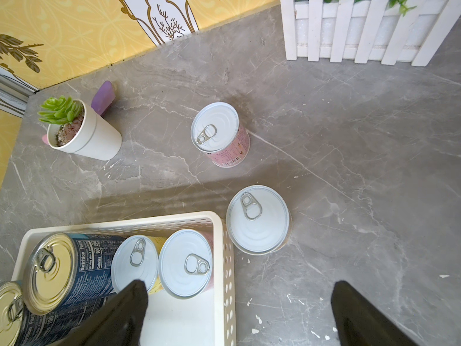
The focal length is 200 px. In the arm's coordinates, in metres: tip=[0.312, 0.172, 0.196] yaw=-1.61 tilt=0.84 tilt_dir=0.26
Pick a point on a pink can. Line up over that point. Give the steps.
Pink can: at (220, 137)
Going straight down, the gripper lands at: (280, 265)
Gap right in the image ≈ -0.065 m
Gap up in the image ≈ 0.159 m
Image right, in the arm's axes = (cos(yaw), sin(yaw)) = (cos(-1.61), sin(-1.61)) = (-0.039, -0.999)
Image up, in the arm's axes = (-sin(yaw), cos(yaw)) = (0.999, -0.039)
Move = gap right * image right + gap up * image up = -0.065 * (-0.039, -0.999) + 0.159 * (0.999, -0.039) = (0.161, 0.059) m
New position = tip + move = (0.312, 0.172) + (0.161, 0.059) = (0.473, 0.231) m
Distance to move = sqrt(0.161^2 + 0.059^2) = 0.171 m
Lined up before the move (within 0.02 m)? 0.171 >= 0.02, so no
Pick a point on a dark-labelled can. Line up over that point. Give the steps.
Dark-labelled can: at (67, 276)
Going straight down, the gripper lands at: (280, 265)
Gap right in the image ≈ -0.235 m
Gap up in the image ≈ -0.011 m
Image right, in the arm's axes = (cos(yaw), sin(yaw)) = (cos(-1.61), sin(-1.61)) = (-0.039, -0.999)
Image up, in the arm's axes = (-sin(yaw), cos(yaw)) = (0.999, -0.039)
Move = gap right * image right + gap up * image up = -0.235 * (-0.039, -0.999) + (-0.011) * (0.999, -0.039) = (-0.002, 0.235) m
New position = tip + move = (0.312, 0.172) + (-0.002, 0.235) = (0.310, 0.407) m
Distance to move = sqrt((-0.002)^2 + 0.235^2) = 0.235 m
Lined up before the move (within 0.02 m)? 0.235 >= 0.02, so no
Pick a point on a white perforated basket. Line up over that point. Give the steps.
White perforated basket: at (197, 320)
Going straight down, the gripper lands at: (280, 265)
Gap right in the image ≈ -0.120 m
Gap up in the image ≈ -0.071 m
Image right, in the arm's axes = (cos(yaw), sin(yaw)) = (cos(-1.61), sin(-1.61)) = (-0.039, -0.999)
Image up, in the arm's axes = (-sin(yaw), cos(yaw)) = (0.999, -0.039)
Move = gap right * image right + gap up * image up = -0.120 * (-0.039, -0.999) + (-0.071) * (0.999, -0.039) = (-0.066, 0.123) m
New position = tip + move = (0.312, 0.172) + (-0.066, 0.123) = (0.246, 0.295) m
Distance to move = sqrt((-0.066)^2 + 0.123^2) = 0.140 m
Lined up before the move (within 0.02 m)? 0.140 >= 0.02, so no
